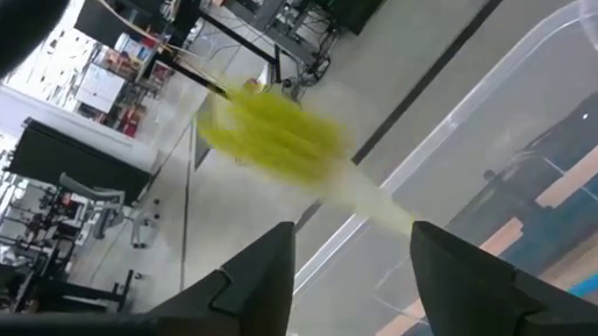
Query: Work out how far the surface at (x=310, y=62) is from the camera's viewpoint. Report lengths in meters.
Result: Maybe 2.91m.
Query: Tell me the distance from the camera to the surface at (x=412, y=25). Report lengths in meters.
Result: Estimated at 2.07m.
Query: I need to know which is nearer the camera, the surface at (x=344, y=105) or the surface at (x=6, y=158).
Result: The surface at (x=344, y=105) is nearer the lens.
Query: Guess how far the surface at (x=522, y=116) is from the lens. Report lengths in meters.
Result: I'd say 0.18m.
